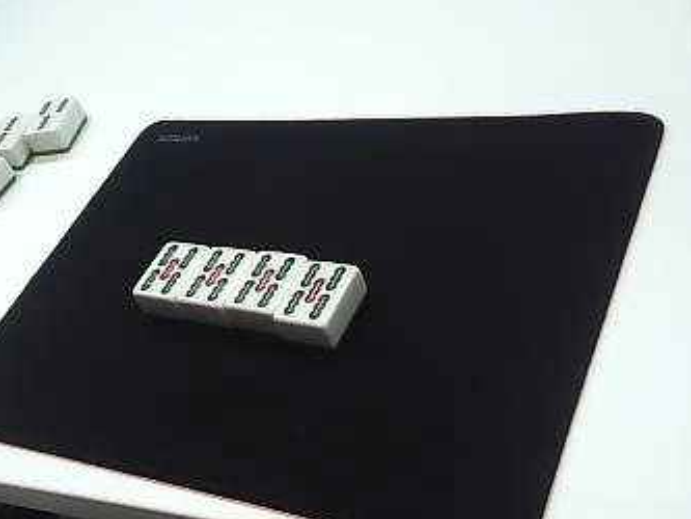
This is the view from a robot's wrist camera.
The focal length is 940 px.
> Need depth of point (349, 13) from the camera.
By my estimate, point (349, 13) is 0.745 metres from the camera.
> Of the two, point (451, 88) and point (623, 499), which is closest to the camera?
Between point (623, 499) and point (451, 88), the nearer to the camera turns out to be point (623, 499).
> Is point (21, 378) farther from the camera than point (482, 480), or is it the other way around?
Between point (21, 378) and point (482, 480), the one lying at greater depth is point (21, 378).
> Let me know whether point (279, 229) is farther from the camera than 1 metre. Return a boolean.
False
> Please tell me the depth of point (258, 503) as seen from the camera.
The camera depth at point (258, 503) is 0.437 metres.
